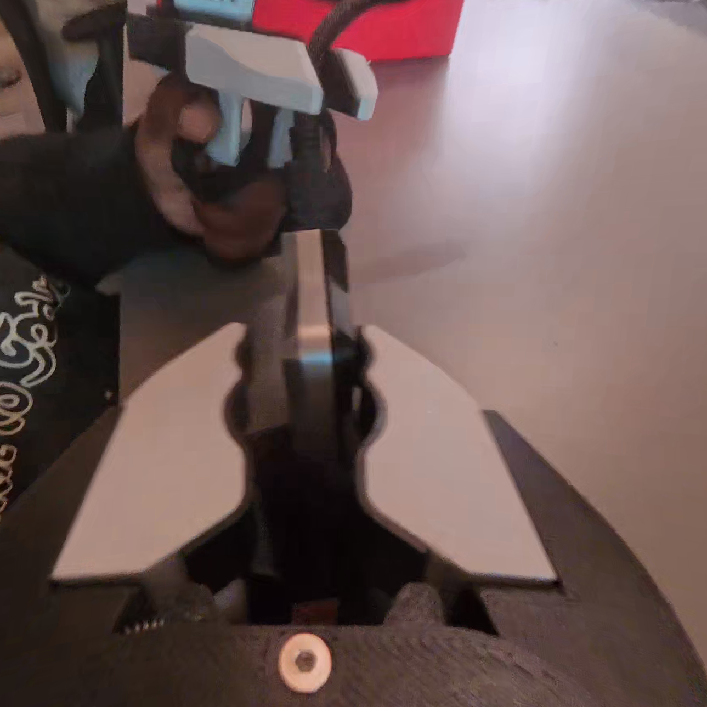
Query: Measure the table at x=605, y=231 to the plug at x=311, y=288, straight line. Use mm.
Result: 254 mm
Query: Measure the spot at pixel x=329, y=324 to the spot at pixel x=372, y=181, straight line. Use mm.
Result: 258 mm
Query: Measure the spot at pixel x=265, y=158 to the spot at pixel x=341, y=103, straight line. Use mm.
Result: 71 mm
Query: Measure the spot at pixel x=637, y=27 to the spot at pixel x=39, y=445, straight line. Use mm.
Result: 664 mm
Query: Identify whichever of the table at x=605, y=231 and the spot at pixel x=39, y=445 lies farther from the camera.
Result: The table at x=605, y=231
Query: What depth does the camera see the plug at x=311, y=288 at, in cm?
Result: 11.8 cm
